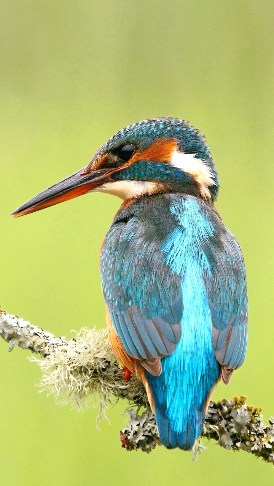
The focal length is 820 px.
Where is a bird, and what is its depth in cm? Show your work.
Position in the image: (166, 267)
Opposite edges: (139, 122), (192, 445)
Size in pixels = √((192 - 139)² + (445 - 122)²) = 327 px
Physical size ≈ 12.4 cm
Distance = focal length × physical size / size in pixels = 820 × 12.4 / 327 = 31.1 cm
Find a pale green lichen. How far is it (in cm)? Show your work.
Position in the image: (88, 373)
Opposite edges: (32, 357), (145, 392)
Size in pixels = √((145 - 32)² + (392 - 357)²) = 118 px
Physical size ≈ 4.6 cm
Distance = focal length × physical size / size in pixels = 820 × 4.6 / 118 = 32.0 cm
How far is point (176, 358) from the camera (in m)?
0.286
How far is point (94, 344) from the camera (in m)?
0.318
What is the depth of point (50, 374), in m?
0.313
